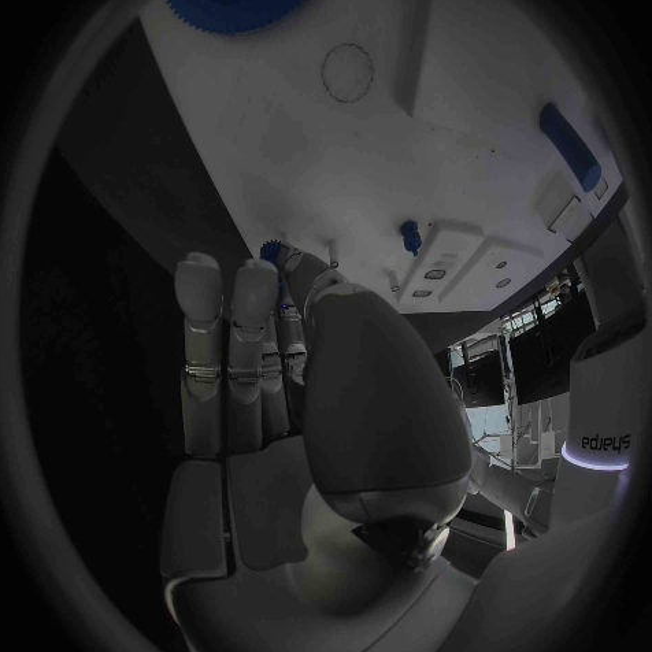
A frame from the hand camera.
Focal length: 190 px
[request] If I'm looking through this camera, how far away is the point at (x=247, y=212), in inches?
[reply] Roughly 4.5 in from the viewpoint.
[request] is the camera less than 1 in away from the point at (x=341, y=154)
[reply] No.
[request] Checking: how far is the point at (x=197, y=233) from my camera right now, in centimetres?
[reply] Roughly 12.8 cm from the viewpoint.
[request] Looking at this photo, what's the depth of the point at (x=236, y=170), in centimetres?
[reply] I'd estimate 8.8 cm.
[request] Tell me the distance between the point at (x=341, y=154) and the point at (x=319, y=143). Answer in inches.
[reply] It's about 0.5 in.
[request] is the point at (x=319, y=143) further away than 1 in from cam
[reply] Yes.
